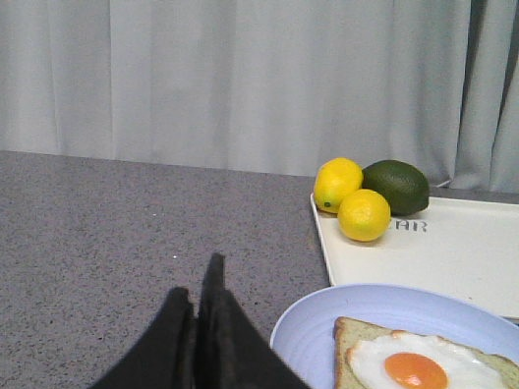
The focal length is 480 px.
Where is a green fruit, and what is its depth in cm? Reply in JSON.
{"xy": [397, 181], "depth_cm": 61.1}
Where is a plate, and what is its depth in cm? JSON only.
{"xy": [301, 339], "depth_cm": 39.3}
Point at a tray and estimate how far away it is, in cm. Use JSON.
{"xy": [454, 250], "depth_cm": 57.2}
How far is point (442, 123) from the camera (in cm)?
70.8
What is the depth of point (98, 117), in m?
0.75
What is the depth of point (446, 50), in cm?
66.5
